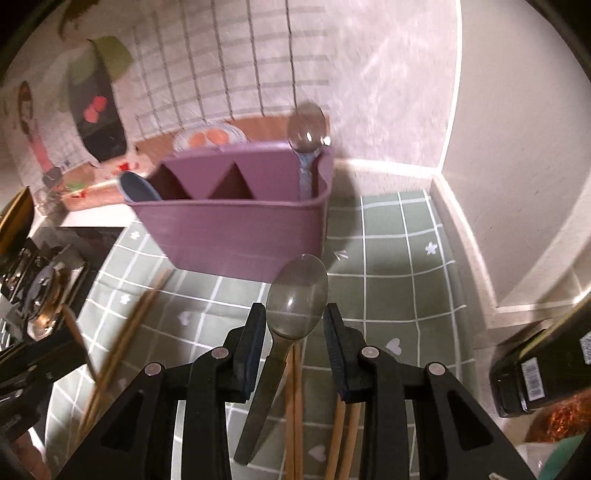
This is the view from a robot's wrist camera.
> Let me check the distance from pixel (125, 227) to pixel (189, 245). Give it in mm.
roughly 195 millimetres
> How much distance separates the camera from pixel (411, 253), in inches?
8.5 inches, roughly.
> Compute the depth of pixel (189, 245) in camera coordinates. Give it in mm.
It's roughly 198 millimetres from the lens.
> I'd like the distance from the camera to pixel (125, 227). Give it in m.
0.289 metres, roughly.
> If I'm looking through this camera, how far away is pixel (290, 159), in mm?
192 millimetres or so.
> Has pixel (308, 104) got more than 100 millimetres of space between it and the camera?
Yes.
